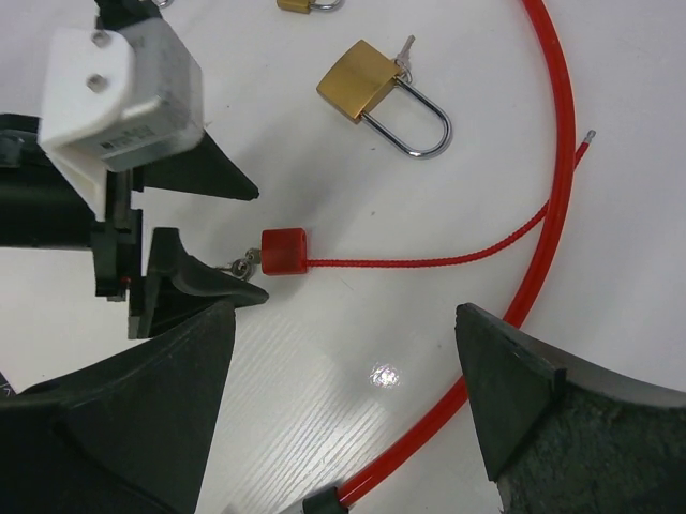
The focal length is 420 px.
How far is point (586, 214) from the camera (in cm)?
29.9
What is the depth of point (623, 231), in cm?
29.2
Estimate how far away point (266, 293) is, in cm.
28.0
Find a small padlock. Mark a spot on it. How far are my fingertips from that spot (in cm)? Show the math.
Where the fingertips would meet: pixel (344, 314), depth: about 14.9 cm
Small padlock: pixel (362, 77), depth: about 33.9 cm
Ahead = object depth - fingertip depth = 33.9 - 14.9 = 19.0 cm
Right of the fingertips: about 1.4 cm
Down from the fingertips: about -16.8 cm
Total distance = sqrt(ahead^2 + right^2 + down^2) = sqrt(19.0^2 + 1.4^2 + (-16.8)^2) = 25.4 cm
